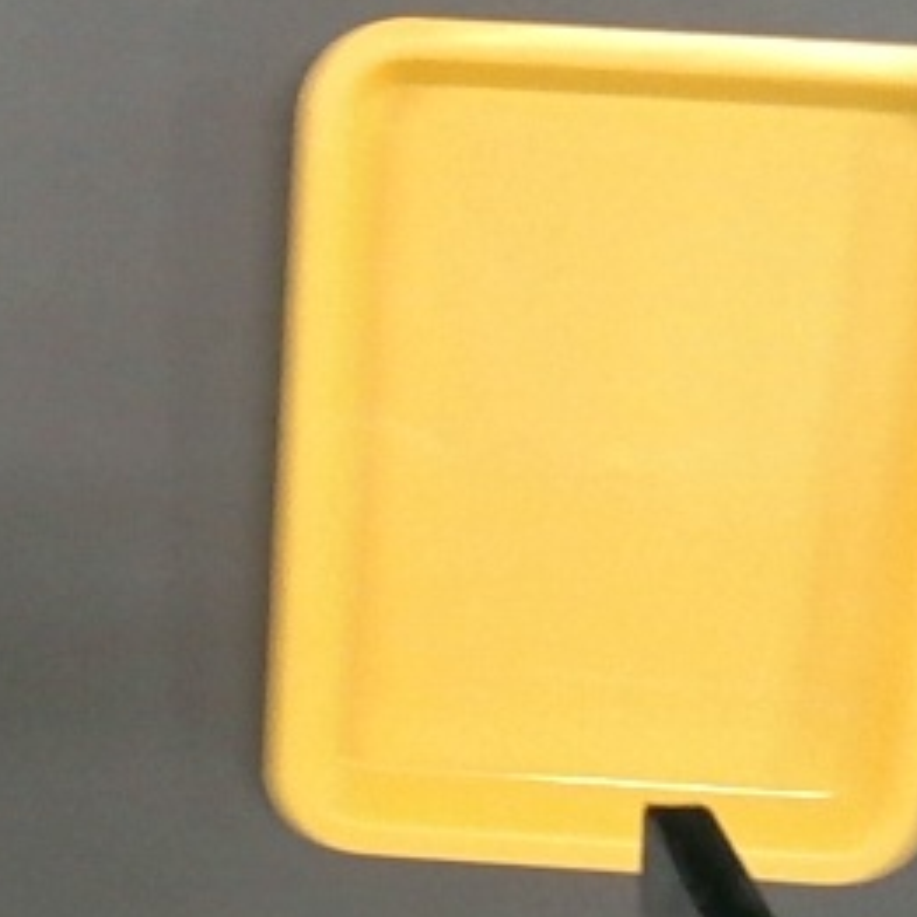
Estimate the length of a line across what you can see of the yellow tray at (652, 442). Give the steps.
Actual size ≈ 33.5 cm
Edge pixels: (620, 873), (673, 32)
Apparent size = √((673 − 620)² + (873 − 32)²) = 843 px
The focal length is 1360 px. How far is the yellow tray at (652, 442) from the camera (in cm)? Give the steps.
Distance = focal length × actual size / apparent size = 1360 × 33.5 / 843 = 54.0 cm
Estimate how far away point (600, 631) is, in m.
0.56
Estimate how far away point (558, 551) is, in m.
0.55
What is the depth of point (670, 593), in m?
0.55
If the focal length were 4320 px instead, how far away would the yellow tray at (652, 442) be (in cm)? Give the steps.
Distance = focal length × actual size / apparent size = 4320 × 33.5 / 843 = 171.7 cm
